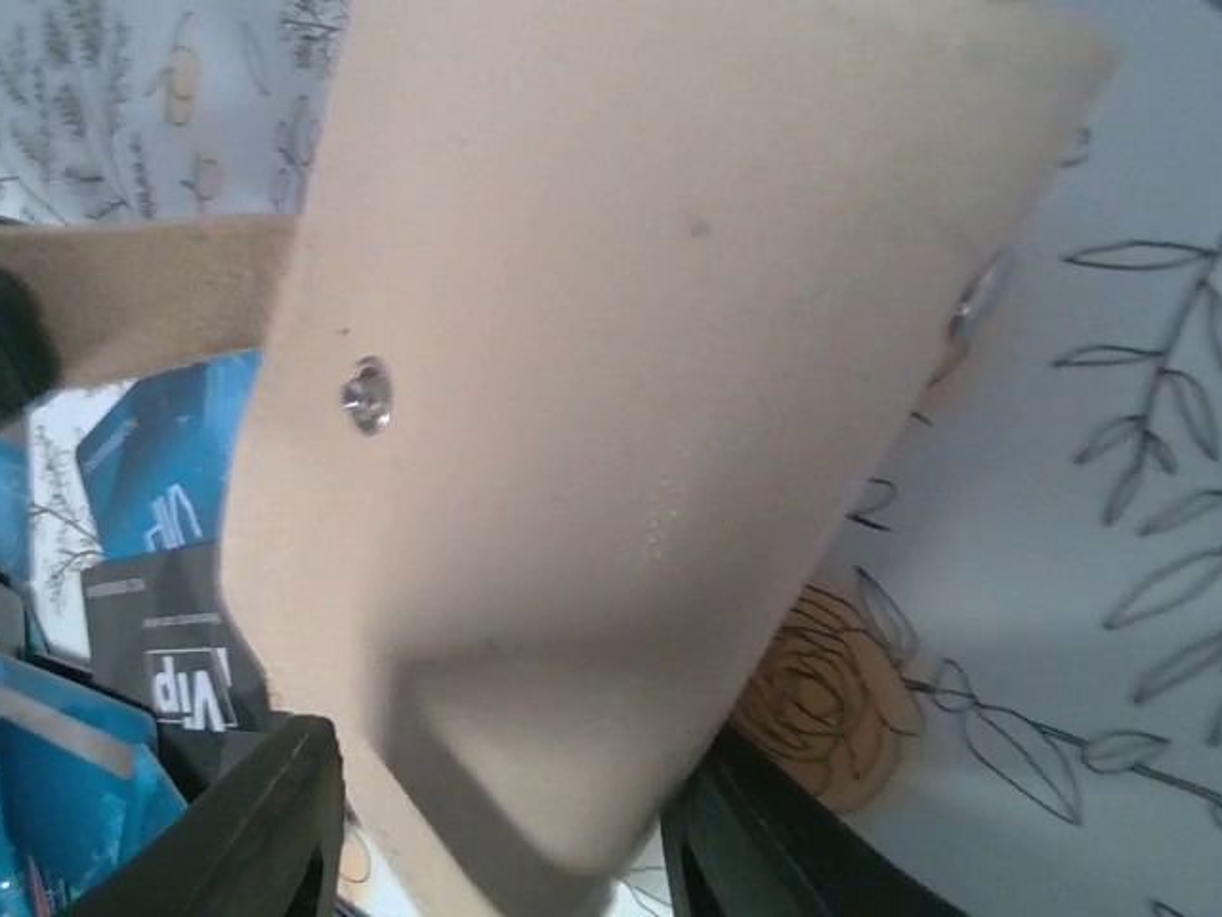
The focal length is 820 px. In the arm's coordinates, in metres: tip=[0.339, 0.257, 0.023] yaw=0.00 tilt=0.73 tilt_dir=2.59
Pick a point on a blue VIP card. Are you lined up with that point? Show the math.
Blue VIP card: pixel (157, 449)
Spot straight below the gripper: (520, 753)
Gap right in the picture: about -0.102 m
Gap up in the picture: about 0.032 m
Picture right, in the arm's axes = (cos(yaw), sin(yaw)) = (cos(0.00), sin(0.00)) = (1.000, 0.000)
Picture up, in the arm's axes = (-sin(yaw), cos(yaw)) = (0.000, 1.000)
Move = gap right * picture right + gap up * picture up = -0.102 * (1.000, 0.000) + 0.032 * (0.000, 1.000) = (-0.102, 0.032) m
Target = tip + move = (0.339, 0.257) + (-0.102, 0.032) = (0.237, 0.289) m
Length of the move = sqrt((-0.102)^2 + 0.032^2) = 0.107 m
Lined up (within 0.02 m)? 0.107 >= 0.02, so no
